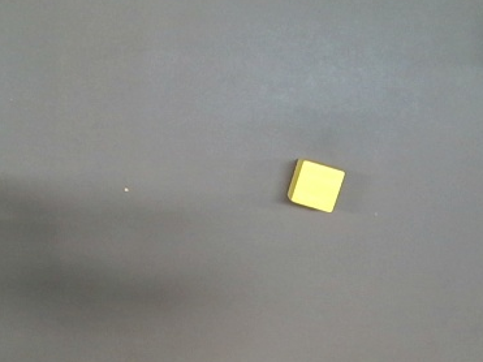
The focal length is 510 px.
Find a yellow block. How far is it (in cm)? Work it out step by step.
Position in the image: (318, 182)
Edges: (292, 178), (338, 192)
Apparent size = sqrt((338 - 292)^2 + (192 - 178)^2) = 48 px
True size ≈ 5.5 cm
Distance = focal length * true size / apparent size = 510 * 5.5 / 48 = 58.4 cm
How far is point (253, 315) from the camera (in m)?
0.665
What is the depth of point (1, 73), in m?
0.597
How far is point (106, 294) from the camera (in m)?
0.661
